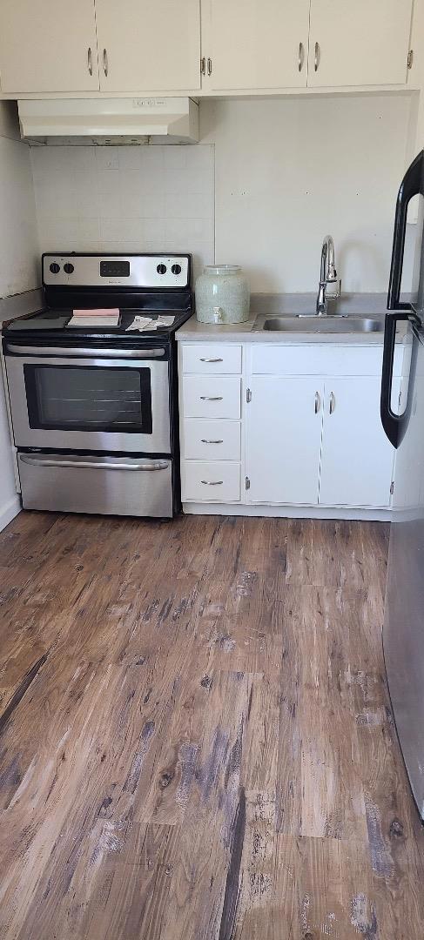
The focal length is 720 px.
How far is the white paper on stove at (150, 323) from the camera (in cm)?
307.2
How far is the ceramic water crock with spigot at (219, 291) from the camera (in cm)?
312.3
